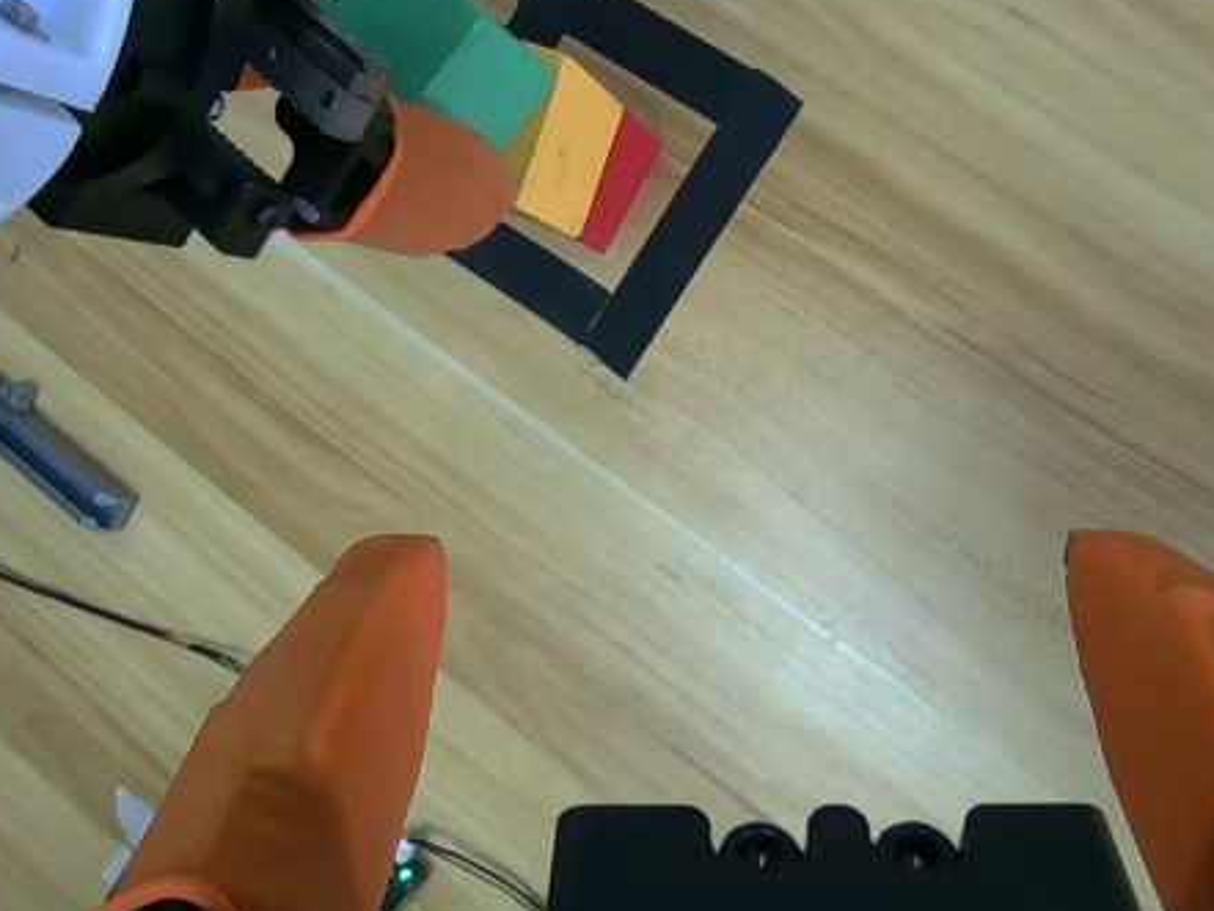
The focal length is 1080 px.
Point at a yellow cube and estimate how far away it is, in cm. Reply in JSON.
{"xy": [560, 155], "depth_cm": 27.9}
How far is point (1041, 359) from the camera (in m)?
0.315
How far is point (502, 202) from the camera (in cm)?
25.8
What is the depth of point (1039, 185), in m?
0.313
